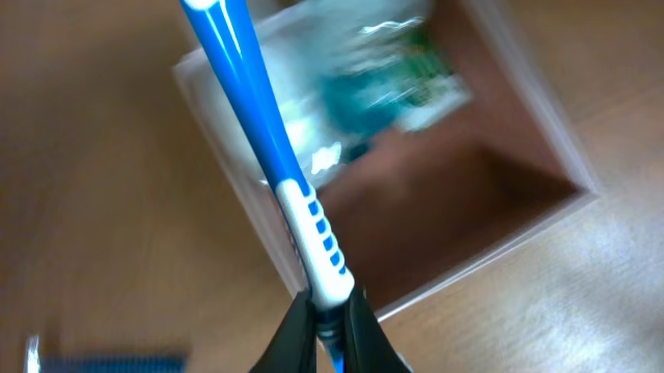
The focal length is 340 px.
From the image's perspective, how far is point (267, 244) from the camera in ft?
0.926

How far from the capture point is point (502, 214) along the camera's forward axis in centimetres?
27.5

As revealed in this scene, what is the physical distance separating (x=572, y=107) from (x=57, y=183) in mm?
462

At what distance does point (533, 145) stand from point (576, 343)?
187 mm

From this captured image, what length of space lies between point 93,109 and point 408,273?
0.297 meters

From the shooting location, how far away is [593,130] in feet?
1.017

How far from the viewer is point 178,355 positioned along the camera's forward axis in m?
0.271

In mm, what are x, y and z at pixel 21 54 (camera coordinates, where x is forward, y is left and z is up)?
(291, 271, 116)

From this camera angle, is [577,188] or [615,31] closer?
[577,188]

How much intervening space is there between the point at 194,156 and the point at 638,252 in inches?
15.88

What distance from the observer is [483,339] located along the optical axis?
28.5 centimetres

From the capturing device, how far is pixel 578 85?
314 millimetres

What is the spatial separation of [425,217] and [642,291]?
0.207m

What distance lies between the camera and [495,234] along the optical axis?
22.5 cm

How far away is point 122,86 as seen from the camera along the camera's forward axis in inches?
11.50

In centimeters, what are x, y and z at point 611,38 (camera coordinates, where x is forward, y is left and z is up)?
(32.1, -26.8, 14.4)

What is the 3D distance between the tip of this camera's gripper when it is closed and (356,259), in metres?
0.191

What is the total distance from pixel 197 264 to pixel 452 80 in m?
0.261

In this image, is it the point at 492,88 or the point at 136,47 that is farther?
the point at 136,47

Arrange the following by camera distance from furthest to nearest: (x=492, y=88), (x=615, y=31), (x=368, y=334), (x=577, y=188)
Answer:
1. (x=615, y=31)
2. (x=492, y=88)
3. (x=577, y=188)
4. (x=368, y=334)

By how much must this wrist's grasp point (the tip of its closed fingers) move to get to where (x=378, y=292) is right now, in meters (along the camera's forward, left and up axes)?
(0.146, -0.033, -0.042)

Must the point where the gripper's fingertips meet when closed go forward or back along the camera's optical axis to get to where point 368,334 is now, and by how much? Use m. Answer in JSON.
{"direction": "back", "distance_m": 0.028}

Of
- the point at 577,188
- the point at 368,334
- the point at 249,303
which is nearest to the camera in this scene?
the point at 368,334

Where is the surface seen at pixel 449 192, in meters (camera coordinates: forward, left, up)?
(0.294, -0.102, -0.004)

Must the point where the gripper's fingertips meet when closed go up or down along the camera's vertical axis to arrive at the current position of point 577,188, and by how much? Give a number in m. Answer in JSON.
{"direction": "up", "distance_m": 0.034}

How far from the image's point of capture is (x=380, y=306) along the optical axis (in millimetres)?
206
